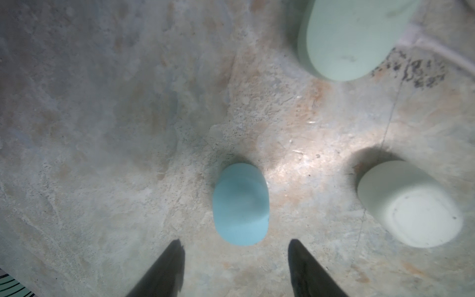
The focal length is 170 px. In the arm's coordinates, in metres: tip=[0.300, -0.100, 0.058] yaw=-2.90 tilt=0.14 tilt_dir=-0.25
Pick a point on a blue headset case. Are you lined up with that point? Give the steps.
Blue headset case: pixel (240, 205)
Where the gripper would land: (238, 212)
Gap right in the image ≈ 0.001 m
Gap up in the image ≈ 0.007 m
Image right, in the arm's axes = (cos(yaw), sin(yaw)) = (cos(-2.90), sin(-2.90)) = (-0.971, -0.239)
Image up, in the arm's axes = (-sin(yaw), cos(yaw)) = (0.239, -0.971)
Move = gap right × image right + gap up × image up = 0.001 × (-0.971, -0.239) + 0.007 × (0.239, -0.971) = (0.001, -0.007) m
Target = tip + move = (0.300, -0.100) + (0.001, -0.007) = (0.301, -0.107) m
Length of the move = √(0.001² + (-0.007)²) = 0.007 m
Lined up (within 0.02 m)? 0.007 < 0.02, so yes
